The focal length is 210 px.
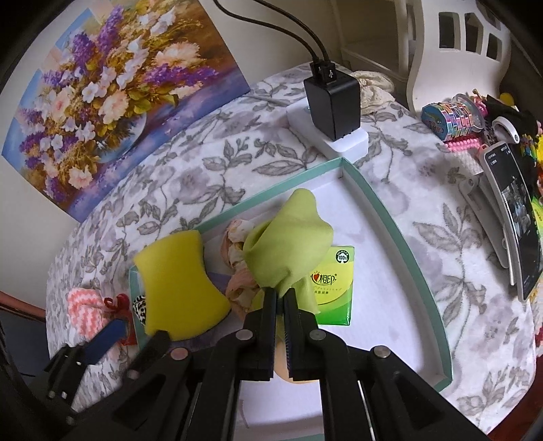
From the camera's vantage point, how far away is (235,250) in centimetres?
19.2

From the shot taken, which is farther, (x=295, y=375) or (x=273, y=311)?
(x=273, y=311)

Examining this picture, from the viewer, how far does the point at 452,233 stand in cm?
15.4

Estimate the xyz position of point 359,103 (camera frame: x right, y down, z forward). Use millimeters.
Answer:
(82, -132, 159)

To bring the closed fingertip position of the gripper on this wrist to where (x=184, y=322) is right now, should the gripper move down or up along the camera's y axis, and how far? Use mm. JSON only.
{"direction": "down", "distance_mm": 30}

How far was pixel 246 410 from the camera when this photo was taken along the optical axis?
15.5 centimetres

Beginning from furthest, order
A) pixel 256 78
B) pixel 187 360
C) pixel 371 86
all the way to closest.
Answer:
pixel 256 78 > pixel 371 86 > pixel 187 360

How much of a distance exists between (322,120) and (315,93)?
0.035m

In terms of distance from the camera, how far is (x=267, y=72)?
33.9 cm

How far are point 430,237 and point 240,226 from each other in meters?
0.191

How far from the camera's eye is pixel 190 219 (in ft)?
0.852

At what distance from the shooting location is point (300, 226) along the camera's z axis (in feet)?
0.425

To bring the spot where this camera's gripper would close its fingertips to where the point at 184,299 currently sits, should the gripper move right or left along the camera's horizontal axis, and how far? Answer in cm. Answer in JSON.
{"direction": "left", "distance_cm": 7.5}

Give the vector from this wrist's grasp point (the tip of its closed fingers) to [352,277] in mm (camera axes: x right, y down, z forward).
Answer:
(59, -7, 23)

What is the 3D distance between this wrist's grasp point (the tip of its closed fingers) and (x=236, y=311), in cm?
6.2

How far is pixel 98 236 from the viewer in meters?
0.345

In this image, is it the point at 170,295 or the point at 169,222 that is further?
the point at 169,222

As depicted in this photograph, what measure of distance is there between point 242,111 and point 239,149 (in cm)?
10.5

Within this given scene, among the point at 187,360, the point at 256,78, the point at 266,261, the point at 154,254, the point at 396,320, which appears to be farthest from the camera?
the point at 256,78

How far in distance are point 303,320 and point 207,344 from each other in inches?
5.85

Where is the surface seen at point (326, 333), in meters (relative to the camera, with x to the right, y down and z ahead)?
(0.021, 0.039, 0.077)

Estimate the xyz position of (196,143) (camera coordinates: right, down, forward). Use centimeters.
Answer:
(-13.8, -16.6, 31.8)

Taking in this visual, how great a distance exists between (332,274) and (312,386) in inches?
4.12

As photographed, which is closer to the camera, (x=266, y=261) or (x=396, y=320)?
(x=266, y=261)

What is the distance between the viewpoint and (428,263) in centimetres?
15.6

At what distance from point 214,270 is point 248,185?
0.110m

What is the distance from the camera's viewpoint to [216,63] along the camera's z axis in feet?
0.877
